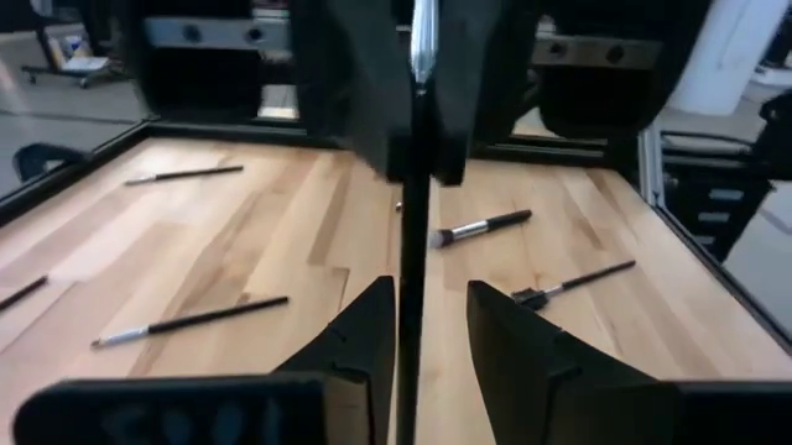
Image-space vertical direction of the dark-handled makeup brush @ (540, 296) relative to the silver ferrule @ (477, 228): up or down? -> down
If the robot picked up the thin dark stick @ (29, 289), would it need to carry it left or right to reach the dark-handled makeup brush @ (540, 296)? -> right
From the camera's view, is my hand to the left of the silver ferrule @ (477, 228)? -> yep
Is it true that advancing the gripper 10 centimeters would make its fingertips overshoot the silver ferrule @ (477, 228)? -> nope
